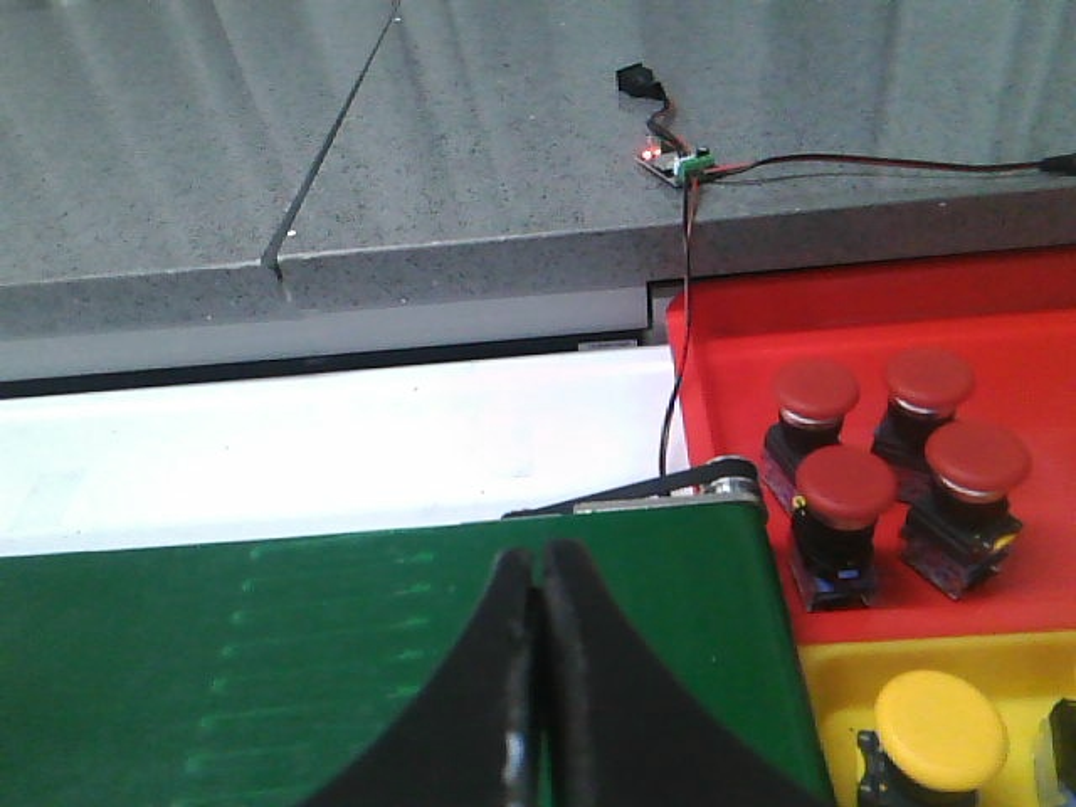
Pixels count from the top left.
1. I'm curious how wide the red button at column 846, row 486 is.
0.035 m
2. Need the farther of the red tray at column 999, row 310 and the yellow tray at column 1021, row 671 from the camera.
the red tray
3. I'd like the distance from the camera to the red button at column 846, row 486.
0.328 m
